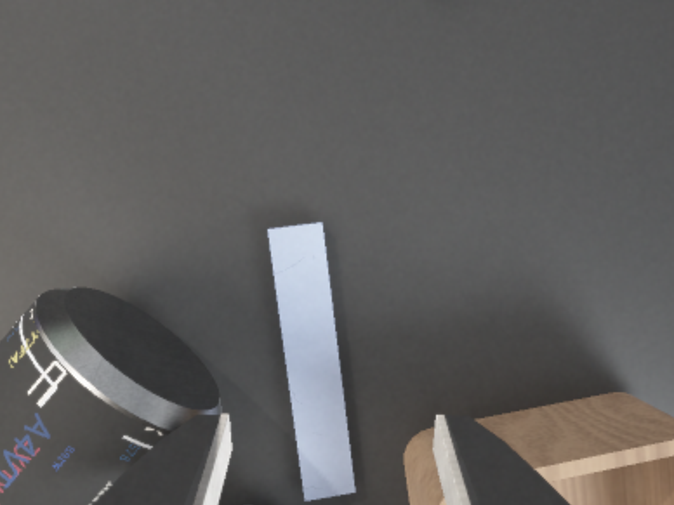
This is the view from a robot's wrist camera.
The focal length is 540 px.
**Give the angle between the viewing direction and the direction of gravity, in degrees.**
About 8°.

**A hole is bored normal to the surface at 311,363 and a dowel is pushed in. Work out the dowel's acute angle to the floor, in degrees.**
About 90°.

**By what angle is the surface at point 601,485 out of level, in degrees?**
About 0°.

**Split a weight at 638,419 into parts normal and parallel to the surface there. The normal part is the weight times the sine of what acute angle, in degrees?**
About 0°.

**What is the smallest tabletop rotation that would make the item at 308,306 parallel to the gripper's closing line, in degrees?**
About 83°.

